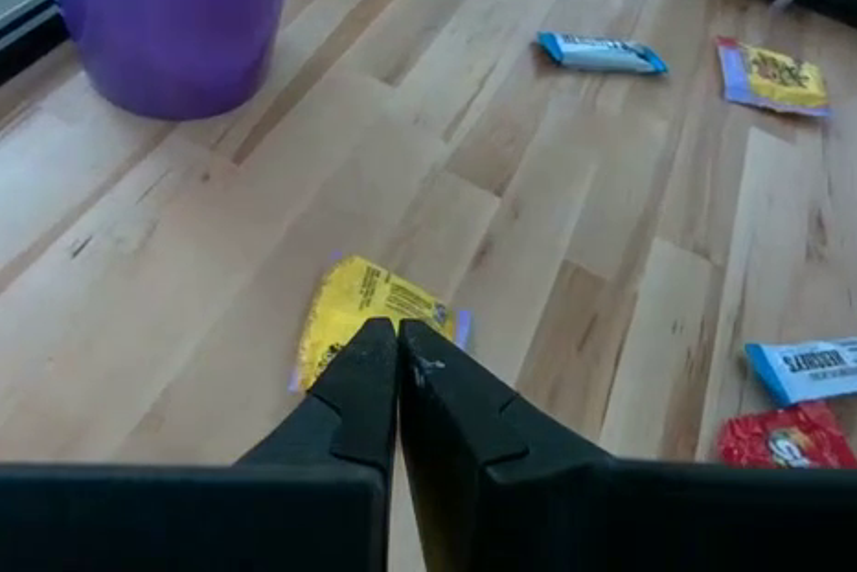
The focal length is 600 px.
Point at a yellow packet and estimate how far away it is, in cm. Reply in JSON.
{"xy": [773, 81], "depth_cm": 44.4}
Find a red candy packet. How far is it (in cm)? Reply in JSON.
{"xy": [789, 436], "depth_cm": 27.9}
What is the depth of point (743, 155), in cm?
39.8
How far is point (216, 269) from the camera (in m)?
0.290
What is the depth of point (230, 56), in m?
0.307
